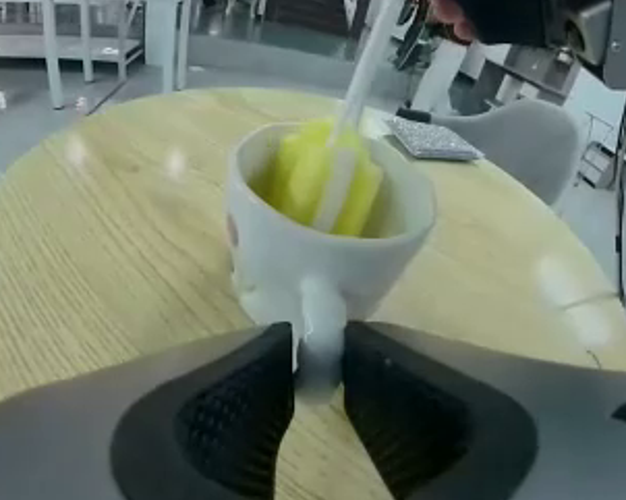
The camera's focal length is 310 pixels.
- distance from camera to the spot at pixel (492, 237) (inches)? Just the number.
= 11.3
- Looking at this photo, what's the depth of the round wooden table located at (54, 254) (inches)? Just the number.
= 6.6
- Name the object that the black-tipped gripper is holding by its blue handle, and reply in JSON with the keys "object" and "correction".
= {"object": "mug", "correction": "The handle is white, not blue."}
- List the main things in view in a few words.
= Mug, yellow sponge-like brush, round table, gripper jaws, gray chair, patterned square item
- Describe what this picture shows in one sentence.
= A gripper with black fingertips holds a white mug by its handle over a round wooden table while a yellow sponge-like head on a white stick sits inside the mug.
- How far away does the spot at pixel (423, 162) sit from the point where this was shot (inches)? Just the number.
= 14.7
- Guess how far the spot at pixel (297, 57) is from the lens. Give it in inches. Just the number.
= 105.0
